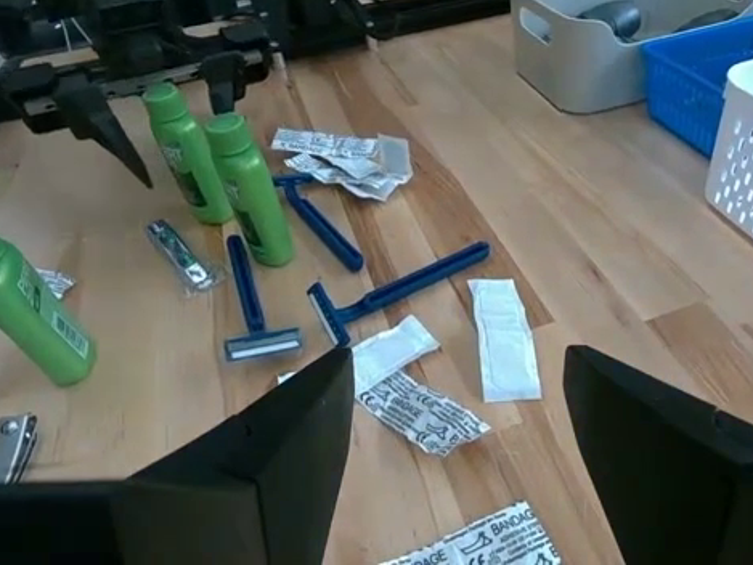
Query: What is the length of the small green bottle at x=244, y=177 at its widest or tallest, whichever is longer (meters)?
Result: around 0.099 meters
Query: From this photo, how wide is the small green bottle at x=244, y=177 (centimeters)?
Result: around 2.7 centimeters
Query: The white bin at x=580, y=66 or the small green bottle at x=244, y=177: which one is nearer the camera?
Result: the small green bottle
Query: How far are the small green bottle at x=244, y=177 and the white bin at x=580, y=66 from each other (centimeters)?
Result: around 28.5 centimeters
